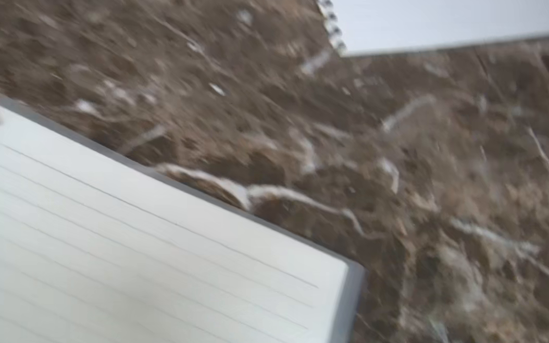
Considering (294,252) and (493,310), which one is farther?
(493,310)

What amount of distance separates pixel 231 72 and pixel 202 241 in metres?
0.092

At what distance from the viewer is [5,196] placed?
13.0 centimetres

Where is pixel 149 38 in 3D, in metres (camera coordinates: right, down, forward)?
(-0.069, -0.068, 0.191)

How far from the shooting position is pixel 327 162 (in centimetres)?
19.5

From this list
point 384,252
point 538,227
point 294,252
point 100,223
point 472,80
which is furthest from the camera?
point 472,80

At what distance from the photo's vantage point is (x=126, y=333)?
0.128 m

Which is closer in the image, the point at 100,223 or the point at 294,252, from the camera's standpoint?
the point at 100,223

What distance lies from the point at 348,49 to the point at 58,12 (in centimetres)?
16.5

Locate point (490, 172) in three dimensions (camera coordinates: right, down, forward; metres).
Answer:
(0.110, 0.003, 0.225)

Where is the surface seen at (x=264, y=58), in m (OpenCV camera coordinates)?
(-0.009, -0.058, 0.209)

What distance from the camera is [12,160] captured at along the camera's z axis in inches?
5.35

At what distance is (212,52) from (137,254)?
114 millimetres

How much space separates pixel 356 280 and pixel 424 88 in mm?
120

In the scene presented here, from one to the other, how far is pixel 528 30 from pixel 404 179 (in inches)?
5.63

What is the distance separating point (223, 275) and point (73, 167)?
0.270 feet

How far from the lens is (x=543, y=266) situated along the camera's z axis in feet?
0.691

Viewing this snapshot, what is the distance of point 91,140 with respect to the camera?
0.151 m

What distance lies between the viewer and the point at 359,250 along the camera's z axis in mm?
181

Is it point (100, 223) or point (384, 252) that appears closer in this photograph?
point (100, 223)

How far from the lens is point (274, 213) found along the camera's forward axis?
0.572ft

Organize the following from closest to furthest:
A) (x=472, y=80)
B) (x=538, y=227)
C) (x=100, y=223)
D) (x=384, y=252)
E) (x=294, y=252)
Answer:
(x=100, y=223), (x=294, y=252), (x=384, y=252), (x=538, y=227), (x=472, y=80)

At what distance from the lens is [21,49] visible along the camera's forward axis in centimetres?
16.3
